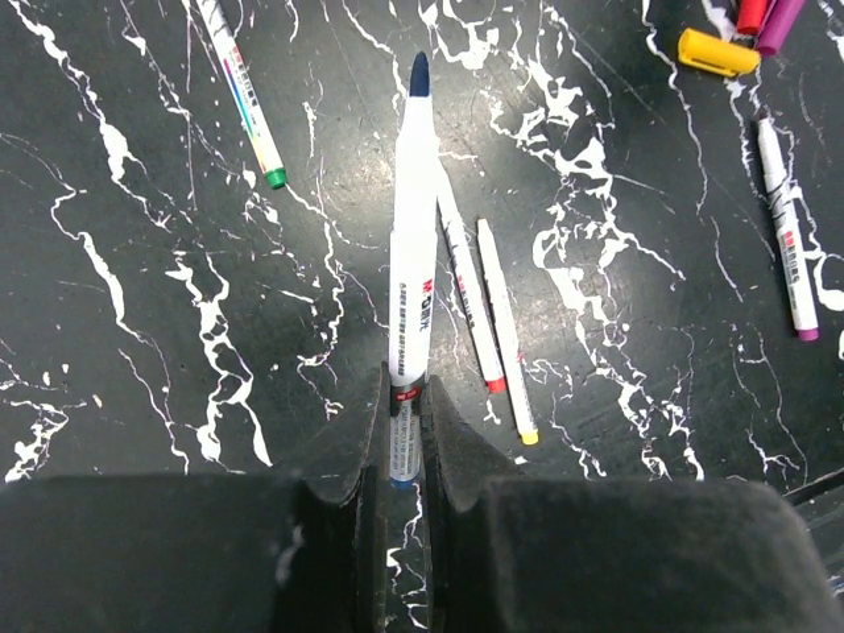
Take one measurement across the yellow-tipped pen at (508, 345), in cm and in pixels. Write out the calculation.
Physical span ~ 12.8 cm
Edge pixels: (482, 220), (529, 444)
Span in the image = sqrt((529 - 482)**2 + (444 - 220)**2) = 229 px
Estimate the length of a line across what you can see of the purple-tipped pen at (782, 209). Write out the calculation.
Physical span ~ 12.9 cm
Edge pixels: (764, 117), (809, 341)
Span in the image = sqrt((809 - 764)**2 + (341 - 117)**2) = 228 px
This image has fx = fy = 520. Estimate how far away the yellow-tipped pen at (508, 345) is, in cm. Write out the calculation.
Distance from the camera = focal length * physical span / span in the image = 520 * 12.8 / 229 = 29.1 cm
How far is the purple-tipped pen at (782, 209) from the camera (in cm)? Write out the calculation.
Distance from the camera = focal length * physical span / span in the image = 520 * 12.9 / 228 = 29.4 cm
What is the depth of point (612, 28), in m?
0.27
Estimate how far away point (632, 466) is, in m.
0.31
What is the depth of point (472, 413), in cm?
29.6
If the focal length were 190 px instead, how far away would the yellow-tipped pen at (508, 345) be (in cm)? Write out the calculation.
Distance from the camera = focal length * physical span / span in the image = 190 * 12.8 / 229 = 10.6 cm
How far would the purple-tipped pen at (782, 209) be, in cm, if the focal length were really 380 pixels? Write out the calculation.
Distance from the camera = focal length * physical span / span in the image = 380 * 12.9 / 228 = 21.5 cm
